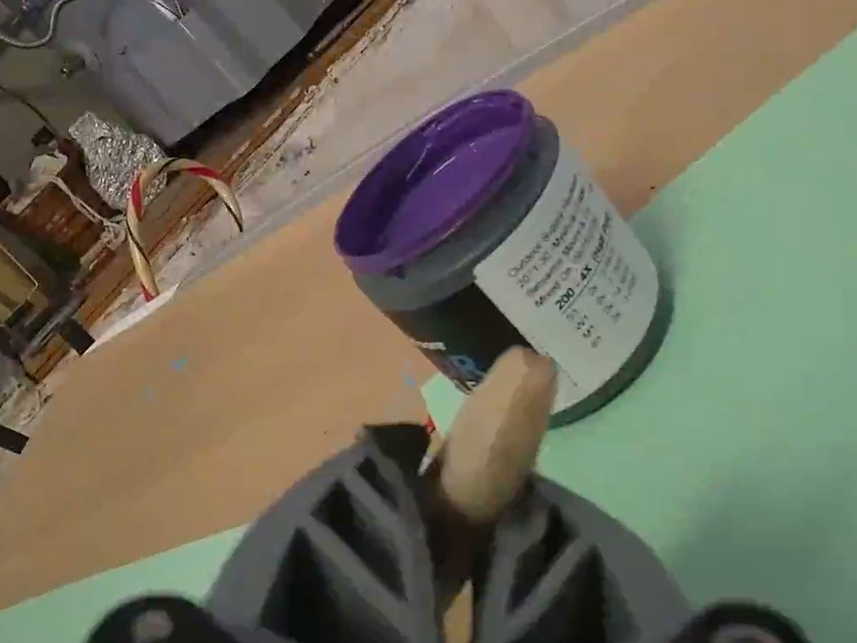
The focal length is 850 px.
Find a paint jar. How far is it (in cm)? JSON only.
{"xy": [481, 235], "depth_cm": 21.3}
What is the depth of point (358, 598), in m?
0.088
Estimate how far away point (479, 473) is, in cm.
10.5
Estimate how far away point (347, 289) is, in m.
0.401
